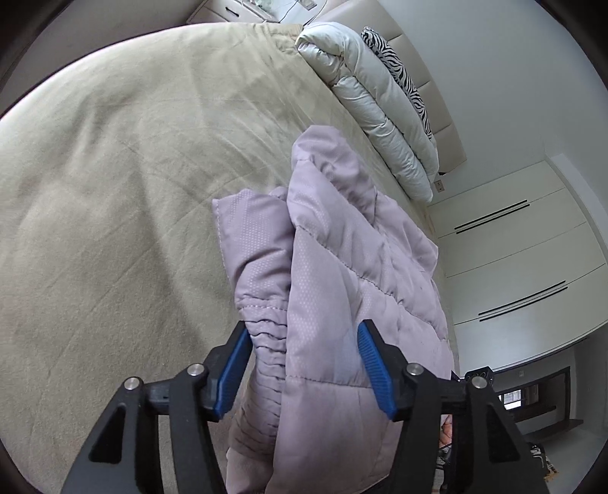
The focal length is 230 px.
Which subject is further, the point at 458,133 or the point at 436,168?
the point at 458,133

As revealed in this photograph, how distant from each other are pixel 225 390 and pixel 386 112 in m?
1.011

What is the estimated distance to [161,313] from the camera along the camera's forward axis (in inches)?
4.93

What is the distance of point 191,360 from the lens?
133 mm

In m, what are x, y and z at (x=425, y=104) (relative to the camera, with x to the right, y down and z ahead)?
(0.935, -1.222, 1.307)

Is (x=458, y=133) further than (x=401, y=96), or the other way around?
(x=458, y=133)

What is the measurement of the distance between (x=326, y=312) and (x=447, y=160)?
2.335 meters

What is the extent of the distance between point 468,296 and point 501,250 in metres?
0.562

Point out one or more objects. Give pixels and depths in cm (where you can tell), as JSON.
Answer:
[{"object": "beige bed", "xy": [114, 190], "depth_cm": 11.0}, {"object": "lilac quilted puffer jacket", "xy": [342, 266], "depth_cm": 14.0}, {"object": "zebra-print pillow", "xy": [399, 65]}, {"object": "rolled white duvet", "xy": [372, 99], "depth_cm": 72.0}]

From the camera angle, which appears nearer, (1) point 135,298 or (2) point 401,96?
(1) point 135,298

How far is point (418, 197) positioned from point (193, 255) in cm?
113.5

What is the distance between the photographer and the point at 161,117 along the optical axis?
15.0 cm

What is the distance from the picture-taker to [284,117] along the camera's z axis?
335 mm

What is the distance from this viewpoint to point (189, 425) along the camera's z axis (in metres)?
0.046

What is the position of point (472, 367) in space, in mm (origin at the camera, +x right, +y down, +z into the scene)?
(1375, 864, 1392)

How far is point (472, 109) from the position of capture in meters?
1.280

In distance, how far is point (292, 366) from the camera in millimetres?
93

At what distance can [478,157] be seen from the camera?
5.573 feet
